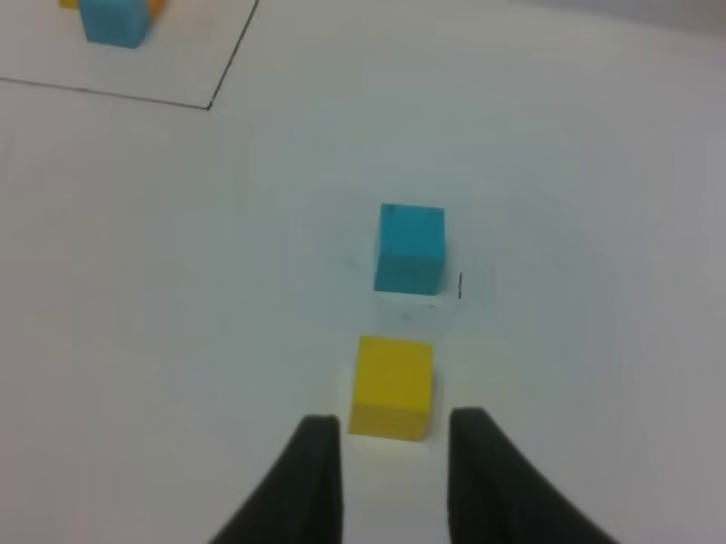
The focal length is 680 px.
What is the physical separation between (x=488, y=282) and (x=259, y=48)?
301 mm

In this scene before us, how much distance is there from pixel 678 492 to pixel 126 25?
0.57m

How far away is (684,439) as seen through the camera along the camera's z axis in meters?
0.10

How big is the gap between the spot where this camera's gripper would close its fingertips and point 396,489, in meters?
0.25

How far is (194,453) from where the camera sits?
0.36m

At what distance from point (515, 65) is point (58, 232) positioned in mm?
393

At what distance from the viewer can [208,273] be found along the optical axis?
43.4cm

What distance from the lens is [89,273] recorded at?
0.43 m

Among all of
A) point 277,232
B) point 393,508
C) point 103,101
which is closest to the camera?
point 393,508

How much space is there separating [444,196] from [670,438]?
1.300 ft

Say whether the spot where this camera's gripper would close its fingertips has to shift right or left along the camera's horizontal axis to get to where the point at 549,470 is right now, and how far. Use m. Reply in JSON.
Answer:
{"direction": "right", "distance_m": 0.096}

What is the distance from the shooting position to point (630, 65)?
605 millimetres

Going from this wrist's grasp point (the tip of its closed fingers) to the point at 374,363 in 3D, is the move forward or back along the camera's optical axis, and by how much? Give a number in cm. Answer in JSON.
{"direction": "forward", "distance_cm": 24.2}

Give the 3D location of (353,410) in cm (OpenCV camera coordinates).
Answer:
(-0.4, 7.1, 35.9)

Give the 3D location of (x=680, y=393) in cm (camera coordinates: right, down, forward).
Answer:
(18.5, 6.8, 40.1)

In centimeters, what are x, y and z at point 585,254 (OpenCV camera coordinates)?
(15.2, -1.5, 46.3)

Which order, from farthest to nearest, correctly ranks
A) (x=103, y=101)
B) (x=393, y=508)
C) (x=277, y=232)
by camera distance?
(x=103, y=101) → (x=277, y=232) → (x=393, y=508)

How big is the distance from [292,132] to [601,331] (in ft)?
0.88

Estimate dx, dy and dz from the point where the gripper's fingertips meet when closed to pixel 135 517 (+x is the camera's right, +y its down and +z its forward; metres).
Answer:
(-0.040, 0.007, -0.012)

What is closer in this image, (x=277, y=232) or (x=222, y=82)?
(x=277, y=232)

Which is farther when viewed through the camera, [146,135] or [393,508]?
[146,135]

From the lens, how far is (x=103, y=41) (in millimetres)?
578

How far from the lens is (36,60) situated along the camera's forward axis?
1.841 feet

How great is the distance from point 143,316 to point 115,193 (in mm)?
110

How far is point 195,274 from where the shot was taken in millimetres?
432

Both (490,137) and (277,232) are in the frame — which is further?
(490,137)

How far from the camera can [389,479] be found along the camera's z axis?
1.172 feet
